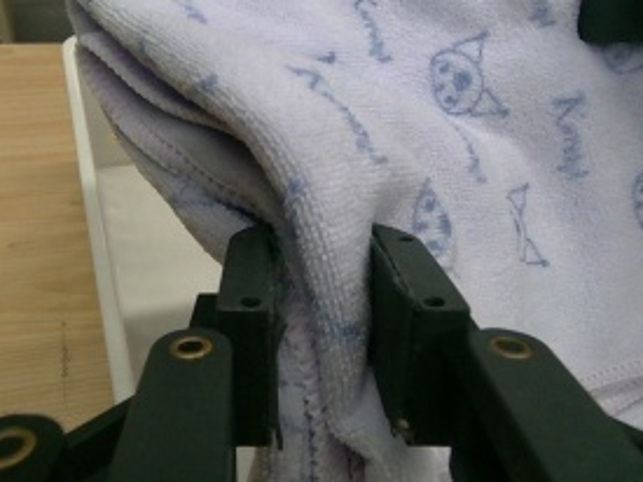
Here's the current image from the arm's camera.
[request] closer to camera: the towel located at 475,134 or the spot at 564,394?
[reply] The spot at 564,394
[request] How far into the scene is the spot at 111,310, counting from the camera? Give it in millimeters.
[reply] 153 mm
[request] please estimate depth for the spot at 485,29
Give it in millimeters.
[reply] 166 mm
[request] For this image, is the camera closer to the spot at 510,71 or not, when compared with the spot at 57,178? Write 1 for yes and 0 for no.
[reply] 1
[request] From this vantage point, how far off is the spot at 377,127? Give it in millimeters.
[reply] 110 mm
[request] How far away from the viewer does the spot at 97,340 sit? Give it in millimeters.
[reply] 229 mm
